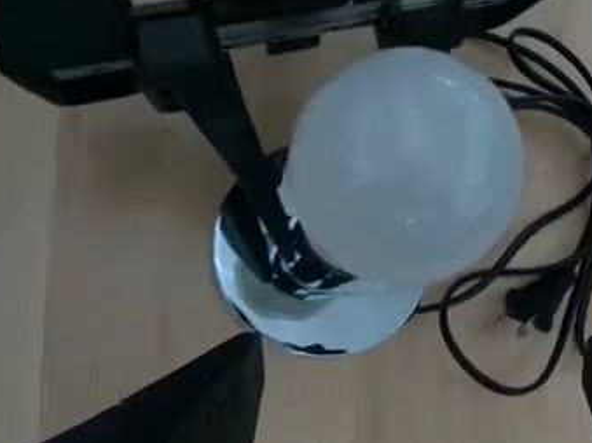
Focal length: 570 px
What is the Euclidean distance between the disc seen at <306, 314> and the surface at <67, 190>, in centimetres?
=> The distance is about 11.7 centimetres.
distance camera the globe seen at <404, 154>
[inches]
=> Roughly 5.1 inches from the viewpoint.
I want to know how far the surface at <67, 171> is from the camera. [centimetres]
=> Its depth is about 26.2 centimetres.
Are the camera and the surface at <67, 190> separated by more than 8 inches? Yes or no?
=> Yes
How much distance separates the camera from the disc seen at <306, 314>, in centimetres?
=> It's 25.8 centimetres away.
